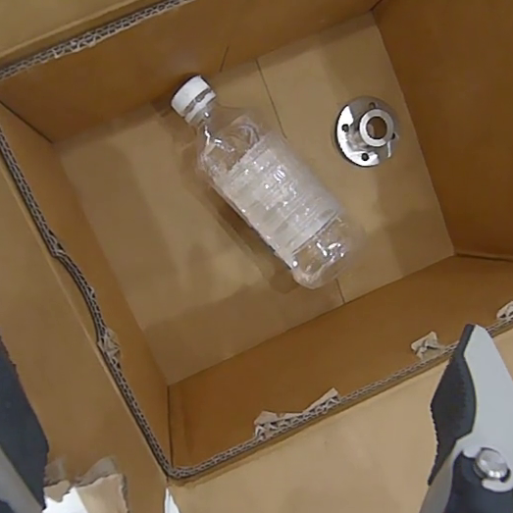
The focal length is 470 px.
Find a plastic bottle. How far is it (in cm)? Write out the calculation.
Pixel: (263, 195)
Opposite edges: (180, 87), (338, 263)
Size in pixels = √((338 − 180)² + (263 − 87)²) = 237 px
Physical size ≈ 18.1 cm
Depth = focal length × physical size ÷ size in pixels = 470 × 18.1 ÷ 237 = 35.9 cm
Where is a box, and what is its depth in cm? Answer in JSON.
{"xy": [362, 470], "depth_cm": 25.9}
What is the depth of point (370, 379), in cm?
27.6
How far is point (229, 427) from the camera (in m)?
0.291
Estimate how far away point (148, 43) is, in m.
0.261
